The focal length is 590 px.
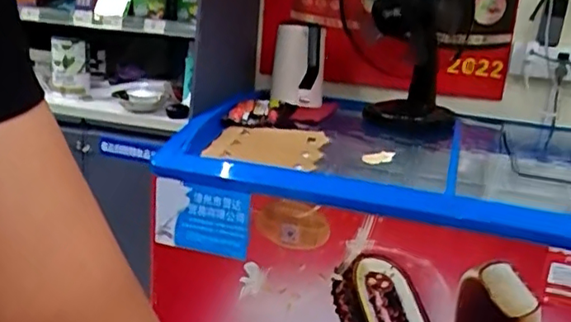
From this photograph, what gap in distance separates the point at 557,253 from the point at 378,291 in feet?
1.11

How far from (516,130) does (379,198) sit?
74.0cm

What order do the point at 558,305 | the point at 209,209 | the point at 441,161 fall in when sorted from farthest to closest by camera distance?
the point at 441,161 → the point at 209,209 → the point at 558,305

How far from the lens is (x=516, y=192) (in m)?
1.65

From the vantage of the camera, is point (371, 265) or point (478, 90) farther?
point (478, 90)

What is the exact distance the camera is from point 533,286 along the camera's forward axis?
3.590 feet

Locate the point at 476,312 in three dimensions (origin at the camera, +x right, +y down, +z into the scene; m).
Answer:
(0.370, 0.293, 1.143)

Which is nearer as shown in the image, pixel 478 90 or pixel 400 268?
pixel 400 268

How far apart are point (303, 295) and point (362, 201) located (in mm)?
248

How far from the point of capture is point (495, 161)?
1.56 meters

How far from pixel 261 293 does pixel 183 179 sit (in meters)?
0.29

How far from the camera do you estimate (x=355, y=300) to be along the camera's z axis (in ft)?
3.91

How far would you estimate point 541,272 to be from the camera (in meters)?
1.08

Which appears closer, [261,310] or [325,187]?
[325,187]

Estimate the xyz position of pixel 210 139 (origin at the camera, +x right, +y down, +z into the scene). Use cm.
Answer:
(-17.3, -4.9, 137.1)

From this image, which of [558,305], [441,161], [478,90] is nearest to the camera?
[558,305]

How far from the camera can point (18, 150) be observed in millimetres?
220

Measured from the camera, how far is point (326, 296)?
1.22 meters

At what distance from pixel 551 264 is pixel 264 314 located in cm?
58.3

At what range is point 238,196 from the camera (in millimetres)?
1209

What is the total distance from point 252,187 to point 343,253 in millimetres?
227

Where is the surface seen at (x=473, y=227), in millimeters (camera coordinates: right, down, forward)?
(356, 126, 1121)

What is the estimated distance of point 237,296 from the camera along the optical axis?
4.188 feet
